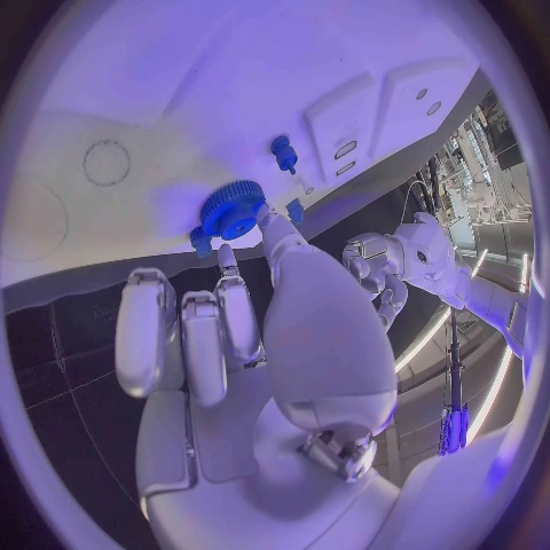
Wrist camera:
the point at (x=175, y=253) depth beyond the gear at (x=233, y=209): 5.0 cm
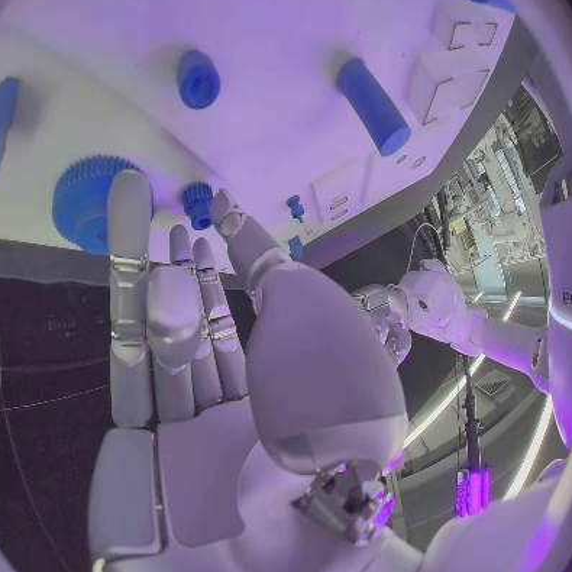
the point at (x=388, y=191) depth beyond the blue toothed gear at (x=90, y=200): 20.8 cm
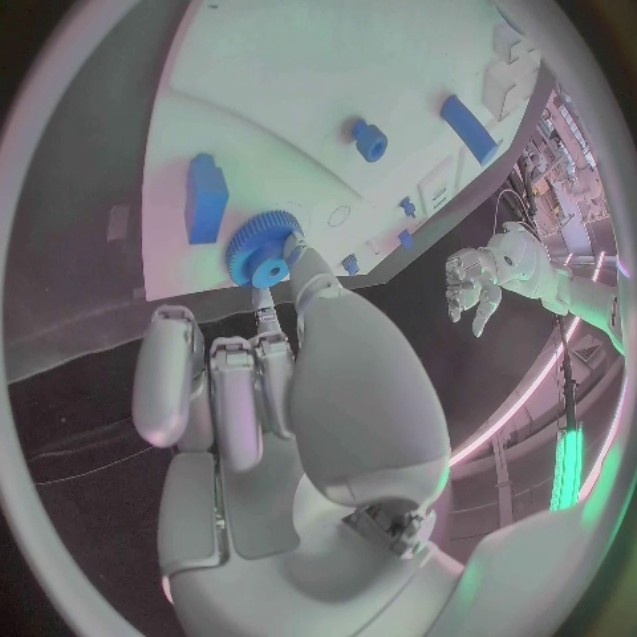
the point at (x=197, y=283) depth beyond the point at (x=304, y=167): 3.1 cm
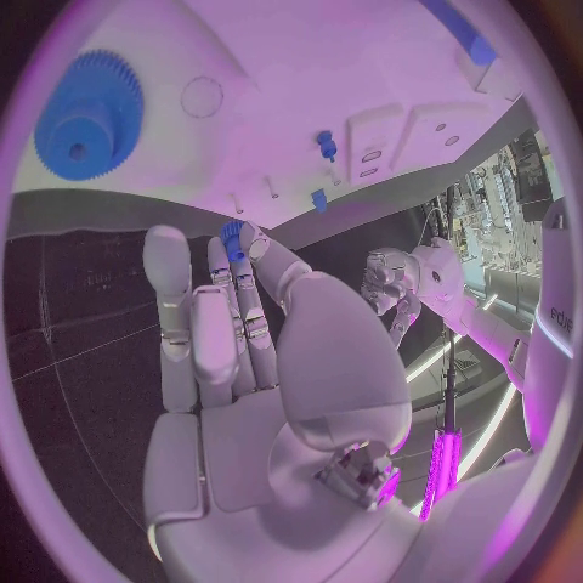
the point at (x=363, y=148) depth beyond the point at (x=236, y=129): 4.3 cm
